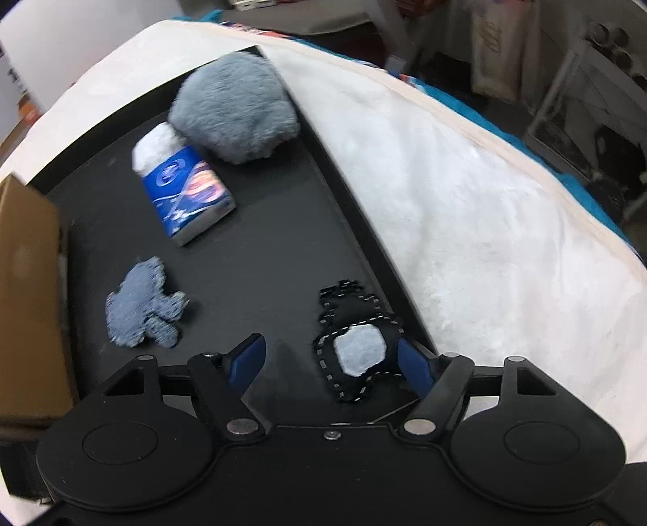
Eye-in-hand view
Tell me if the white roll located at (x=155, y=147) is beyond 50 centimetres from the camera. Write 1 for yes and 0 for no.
0
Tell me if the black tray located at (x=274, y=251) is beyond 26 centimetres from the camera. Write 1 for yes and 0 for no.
0
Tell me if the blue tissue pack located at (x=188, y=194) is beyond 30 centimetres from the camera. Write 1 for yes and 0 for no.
0
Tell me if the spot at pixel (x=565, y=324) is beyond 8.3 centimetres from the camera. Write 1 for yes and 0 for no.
1
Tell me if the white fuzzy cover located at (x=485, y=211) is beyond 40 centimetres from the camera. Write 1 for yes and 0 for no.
0
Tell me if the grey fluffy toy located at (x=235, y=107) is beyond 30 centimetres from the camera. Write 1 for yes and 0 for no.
0
